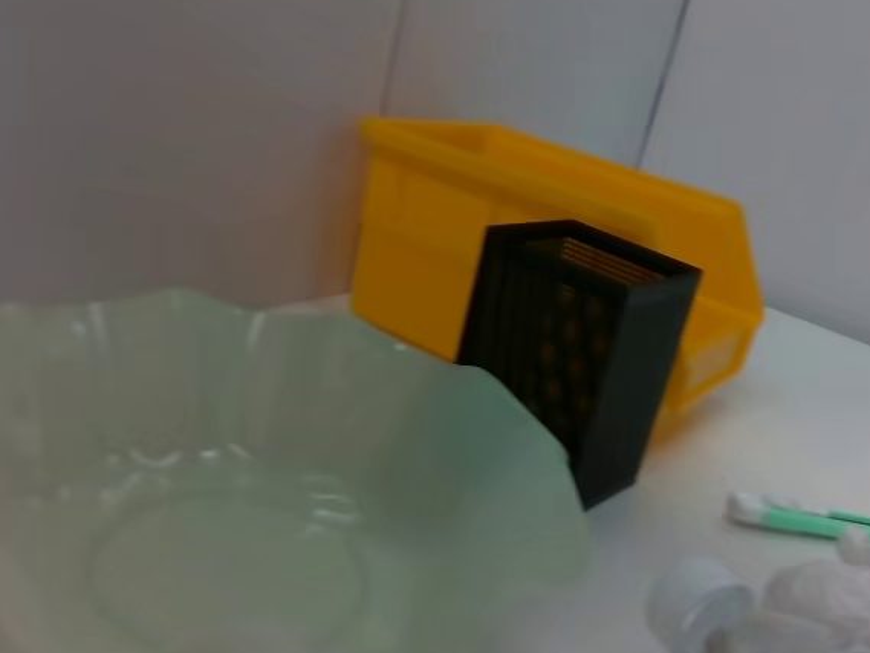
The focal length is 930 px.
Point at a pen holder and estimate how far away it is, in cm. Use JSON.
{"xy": [577, 360], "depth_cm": 37.6}
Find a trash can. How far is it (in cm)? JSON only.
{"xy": [433, 236], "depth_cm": 51.8}
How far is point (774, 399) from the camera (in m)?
0.621
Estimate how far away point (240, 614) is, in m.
0.298
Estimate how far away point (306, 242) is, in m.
0.551
